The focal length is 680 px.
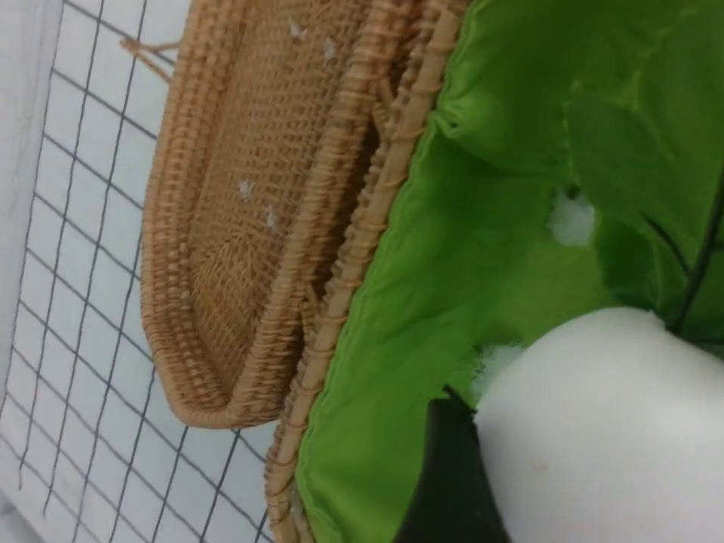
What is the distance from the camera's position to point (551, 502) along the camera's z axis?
95 mm

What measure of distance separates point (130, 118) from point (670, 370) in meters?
0.440

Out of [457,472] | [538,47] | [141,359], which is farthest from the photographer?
[141,359]

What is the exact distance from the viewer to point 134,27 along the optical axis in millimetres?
458

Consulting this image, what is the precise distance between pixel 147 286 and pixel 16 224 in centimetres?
21.7

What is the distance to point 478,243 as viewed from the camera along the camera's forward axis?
241 mm

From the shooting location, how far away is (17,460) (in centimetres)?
63.0

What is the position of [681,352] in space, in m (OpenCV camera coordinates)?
(0.048, 0.012, 0.102)

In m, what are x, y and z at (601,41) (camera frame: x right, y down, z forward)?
(0.066, -0.063, 0.188)

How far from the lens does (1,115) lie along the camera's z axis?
0.485 meters

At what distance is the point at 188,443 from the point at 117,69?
263mm

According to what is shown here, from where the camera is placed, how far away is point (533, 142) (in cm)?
21.4

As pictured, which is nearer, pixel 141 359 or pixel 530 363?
pixel 530 363

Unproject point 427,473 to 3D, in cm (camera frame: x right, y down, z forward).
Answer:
(0.9, 2.7, 9.1)

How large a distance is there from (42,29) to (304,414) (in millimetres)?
387

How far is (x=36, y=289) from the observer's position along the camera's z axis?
1.878ft

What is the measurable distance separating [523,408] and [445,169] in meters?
0.113

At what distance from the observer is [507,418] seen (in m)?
0.107

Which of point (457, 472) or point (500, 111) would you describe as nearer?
point (457, 472)

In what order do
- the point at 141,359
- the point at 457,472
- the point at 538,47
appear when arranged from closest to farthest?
1. the point at 457,472
2. the point at 538,47
3. the point at 141,359

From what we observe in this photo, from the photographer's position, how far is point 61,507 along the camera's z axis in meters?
0.598

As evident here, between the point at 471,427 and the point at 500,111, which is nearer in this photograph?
the point at 471,427

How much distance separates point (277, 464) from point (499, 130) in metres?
0.134
